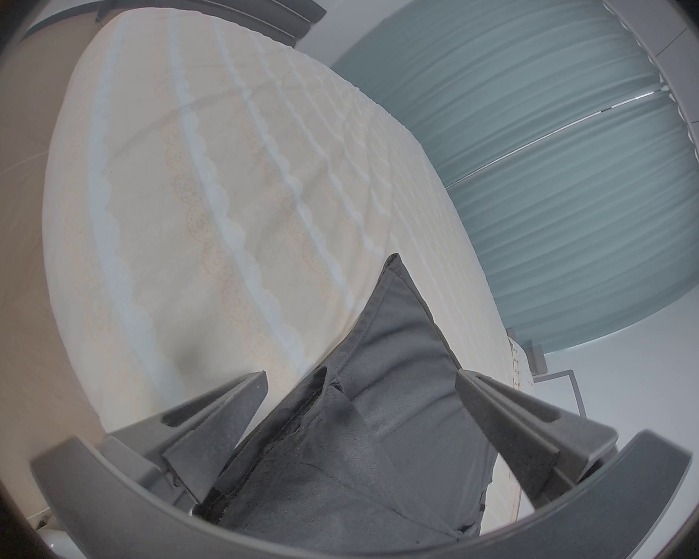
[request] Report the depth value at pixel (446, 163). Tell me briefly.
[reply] Pixel (446, 163) is at a depth of 1337 mm.
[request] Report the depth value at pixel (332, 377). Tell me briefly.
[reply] Pixel (332, 377) is at a depth of 141 mm.
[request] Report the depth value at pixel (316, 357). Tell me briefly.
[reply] Pixel (316, 357) is at a depth of 152 mm.
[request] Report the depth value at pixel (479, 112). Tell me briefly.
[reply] Pixel (479, 112) is at a depth of 1045 mm.
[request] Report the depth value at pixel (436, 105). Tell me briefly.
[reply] Pixel (436, 105) is at a depth of 1185 mm.
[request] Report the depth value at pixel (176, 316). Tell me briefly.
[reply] Pixel (176, 316) is at a depth of 94 mm.
